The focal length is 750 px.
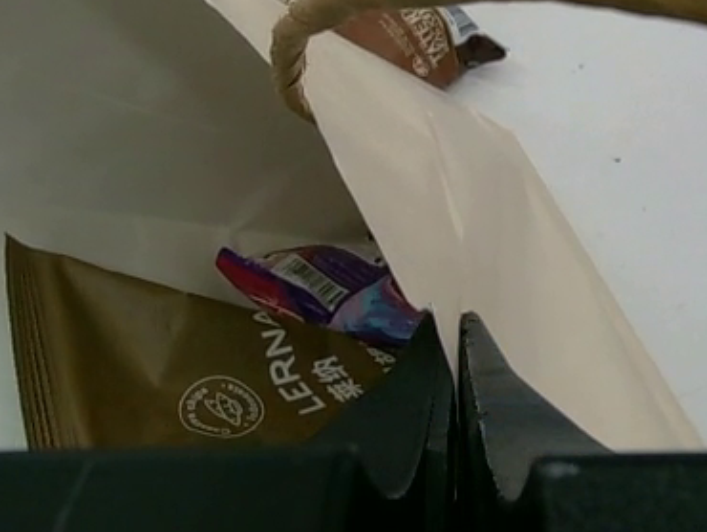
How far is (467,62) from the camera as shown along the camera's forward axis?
51.4cm

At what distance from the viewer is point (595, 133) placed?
0.514 meters

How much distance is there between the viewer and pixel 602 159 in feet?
1.655

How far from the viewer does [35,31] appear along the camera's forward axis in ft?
0.669

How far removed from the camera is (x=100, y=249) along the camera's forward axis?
0.289 metres

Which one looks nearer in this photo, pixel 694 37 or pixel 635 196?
pixel 635 196

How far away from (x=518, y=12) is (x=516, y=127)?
0.360 feet

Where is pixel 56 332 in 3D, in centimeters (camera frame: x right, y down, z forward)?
(-10.3, 2.3, 28.3)

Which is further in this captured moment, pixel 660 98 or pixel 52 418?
pixel 660 98

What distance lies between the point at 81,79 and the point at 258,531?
21.2 cm

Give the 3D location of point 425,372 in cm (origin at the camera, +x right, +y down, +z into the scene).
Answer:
(1.0, 1.5, 10.8)

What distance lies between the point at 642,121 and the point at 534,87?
8.4 cm

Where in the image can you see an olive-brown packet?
(151, 366)

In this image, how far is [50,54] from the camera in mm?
212

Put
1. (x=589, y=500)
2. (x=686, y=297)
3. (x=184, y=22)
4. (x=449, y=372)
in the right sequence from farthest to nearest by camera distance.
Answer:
(x=686, y=297)
(x=184, y=22)
(x=449, y=372)
(x=589, y=500)

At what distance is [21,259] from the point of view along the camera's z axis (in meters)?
0.277

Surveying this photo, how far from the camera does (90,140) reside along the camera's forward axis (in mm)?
246

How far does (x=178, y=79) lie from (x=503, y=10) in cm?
40.2
